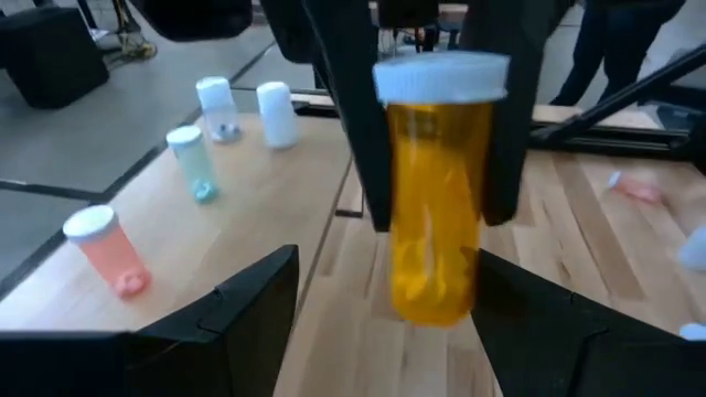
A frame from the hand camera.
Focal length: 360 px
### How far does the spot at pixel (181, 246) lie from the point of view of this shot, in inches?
The spot at pixel (181, 246) appears at a camera distance of 10.7 in.

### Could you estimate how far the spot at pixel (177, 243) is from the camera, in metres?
The spot at pixel (177, 243) appears at a camera distance of 0.276 m.

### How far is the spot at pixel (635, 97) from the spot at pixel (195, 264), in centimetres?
The distance of the spot at pixel (635, 97) from the spot at pixel (195, 264) is about 64.4 cm.

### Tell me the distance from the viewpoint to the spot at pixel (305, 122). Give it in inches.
The distance from the camera to the spot at pixel (305, 122) is 16.3 in.

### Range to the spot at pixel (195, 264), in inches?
The distance from the camera to the spot at pixel (195, 264) is 10.2 in.

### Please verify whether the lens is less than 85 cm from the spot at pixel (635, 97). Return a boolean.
True

